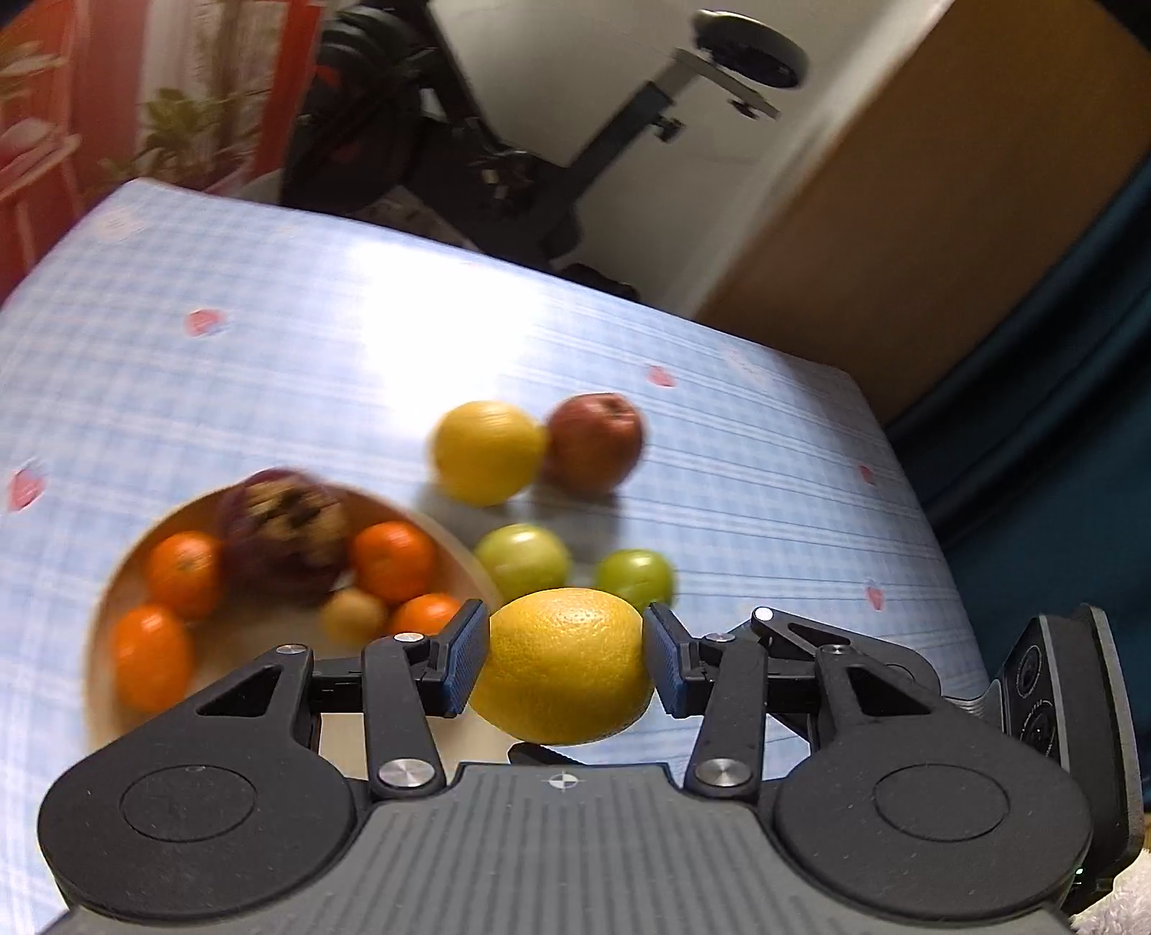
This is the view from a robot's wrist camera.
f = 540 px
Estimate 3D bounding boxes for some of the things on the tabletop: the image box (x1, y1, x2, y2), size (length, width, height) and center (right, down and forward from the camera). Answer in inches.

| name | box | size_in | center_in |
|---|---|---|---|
| red apple | [544, 393, 644, 496] | [1.9, 1.7, 2.2] | [0.2, -0.3, 12.4] |

